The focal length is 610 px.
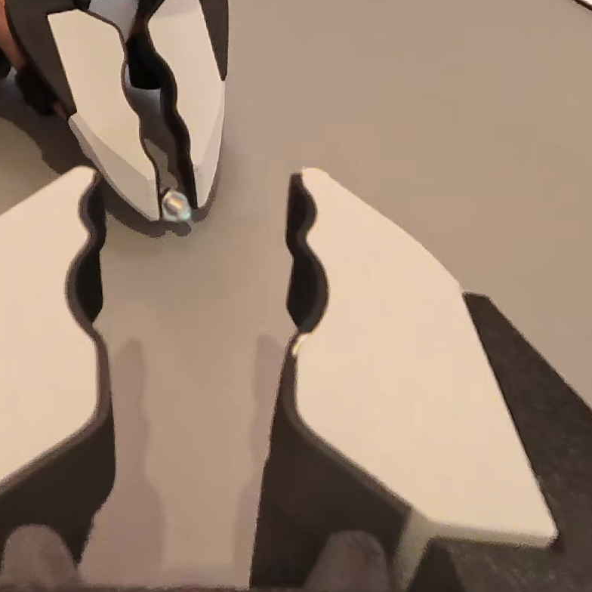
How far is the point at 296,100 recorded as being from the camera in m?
0.32

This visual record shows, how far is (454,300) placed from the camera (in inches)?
3.83

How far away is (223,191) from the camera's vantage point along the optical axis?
0.28 m

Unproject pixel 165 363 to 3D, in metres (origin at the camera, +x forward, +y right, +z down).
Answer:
(0.231, -0.052, 0.024)

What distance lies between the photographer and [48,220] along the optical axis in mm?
100

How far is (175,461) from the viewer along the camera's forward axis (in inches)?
8.26

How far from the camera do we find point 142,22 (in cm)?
24.1

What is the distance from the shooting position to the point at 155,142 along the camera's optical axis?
304 millimetres

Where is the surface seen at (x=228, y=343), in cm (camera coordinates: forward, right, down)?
(23.6, -2.9, 1.7)

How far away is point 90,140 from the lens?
0.754 feet

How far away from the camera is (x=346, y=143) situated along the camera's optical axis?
302 mm
